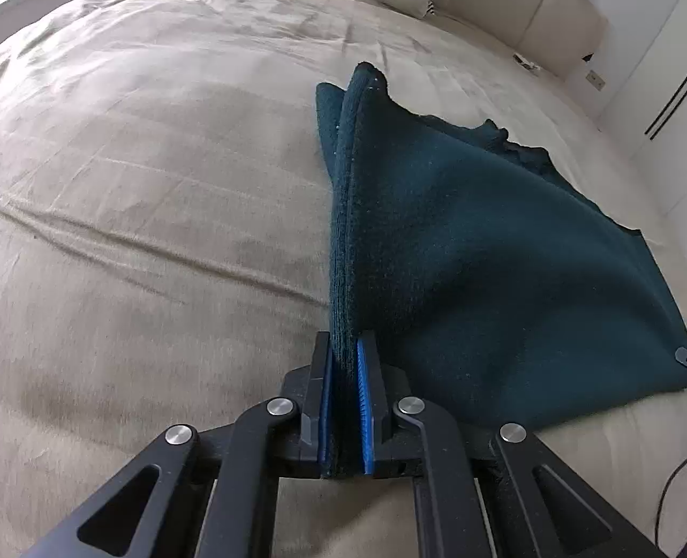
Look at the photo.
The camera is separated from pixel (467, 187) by 21.1cm.
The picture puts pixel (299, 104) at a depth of 22.5cm.
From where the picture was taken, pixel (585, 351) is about 18.8cm away.
